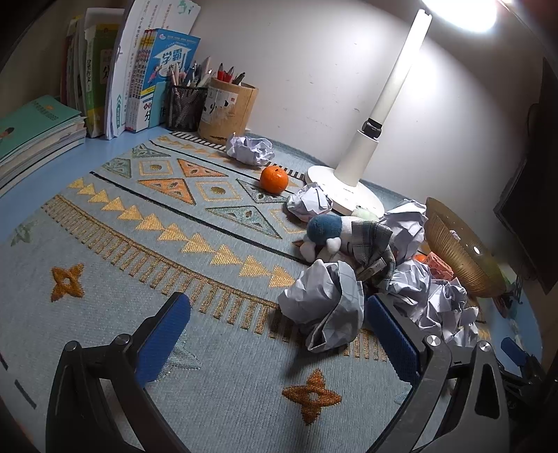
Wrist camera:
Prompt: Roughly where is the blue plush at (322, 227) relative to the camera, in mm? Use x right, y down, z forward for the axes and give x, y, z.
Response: 43, -5, 196

